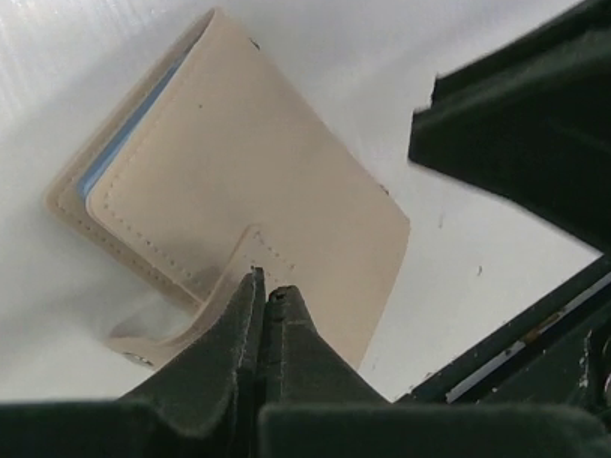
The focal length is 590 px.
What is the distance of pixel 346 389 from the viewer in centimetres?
8.2

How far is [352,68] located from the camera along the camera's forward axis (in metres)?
0.212

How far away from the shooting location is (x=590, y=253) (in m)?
0.308

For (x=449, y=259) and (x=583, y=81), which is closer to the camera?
(x=583, y=81)

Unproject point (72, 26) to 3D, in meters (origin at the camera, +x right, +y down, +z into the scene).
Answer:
(-0.066, -0.057, 0.165)

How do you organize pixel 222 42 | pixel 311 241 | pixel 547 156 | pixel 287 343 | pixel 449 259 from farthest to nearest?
pixel 449 259 > pixel 311 241 > pixel 222 42 > pixel 547 156 > pixel 287 343

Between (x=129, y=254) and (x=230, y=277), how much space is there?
0.039 meters

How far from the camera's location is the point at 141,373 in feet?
0.651

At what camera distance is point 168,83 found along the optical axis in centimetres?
15.9

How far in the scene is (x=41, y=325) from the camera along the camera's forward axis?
7.04 inches

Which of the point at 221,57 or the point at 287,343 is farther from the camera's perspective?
the point at 221,57

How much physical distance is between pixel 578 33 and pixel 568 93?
0.069ft

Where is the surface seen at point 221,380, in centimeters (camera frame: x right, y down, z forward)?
(-1.2, 2.2, 8.6)

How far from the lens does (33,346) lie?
17.9cm

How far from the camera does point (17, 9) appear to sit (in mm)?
157

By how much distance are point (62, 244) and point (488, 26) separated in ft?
0.601

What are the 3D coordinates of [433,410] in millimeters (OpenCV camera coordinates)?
(7, 11, 34)

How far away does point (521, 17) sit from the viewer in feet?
0.811

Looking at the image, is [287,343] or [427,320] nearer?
[287,343]

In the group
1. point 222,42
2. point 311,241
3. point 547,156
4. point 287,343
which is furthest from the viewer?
point 311,241

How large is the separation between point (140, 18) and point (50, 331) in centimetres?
9.9

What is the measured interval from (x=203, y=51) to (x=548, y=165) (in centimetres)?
9.6

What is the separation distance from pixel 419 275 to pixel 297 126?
9.7cm
